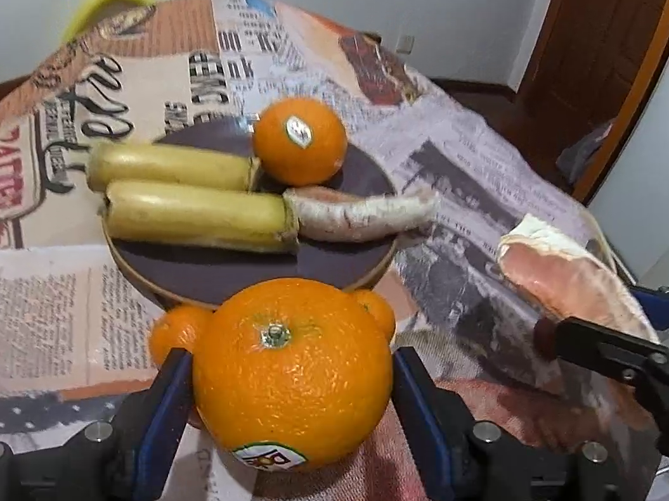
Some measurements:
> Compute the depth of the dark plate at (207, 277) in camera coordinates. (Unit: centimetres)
about 21.2cm
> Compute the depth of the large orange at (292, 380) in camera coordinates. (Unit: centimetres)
about 9.5cm
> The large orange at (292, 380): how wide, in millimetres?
about 56mm
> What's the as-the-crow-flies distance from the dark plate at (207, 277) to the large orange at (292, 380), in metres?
about 0.128m
